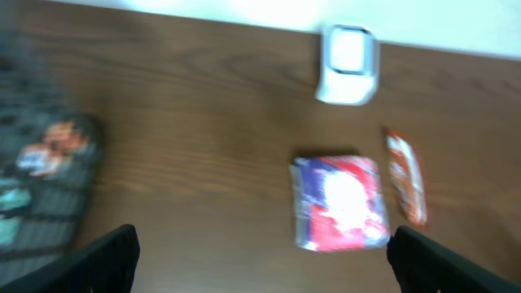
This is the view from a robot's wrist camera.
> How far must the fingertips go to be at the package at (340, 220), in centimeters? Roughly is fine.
31
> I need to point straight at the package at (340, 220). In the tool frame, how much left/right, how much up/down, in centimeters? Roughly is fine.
11 to the right / 19 down
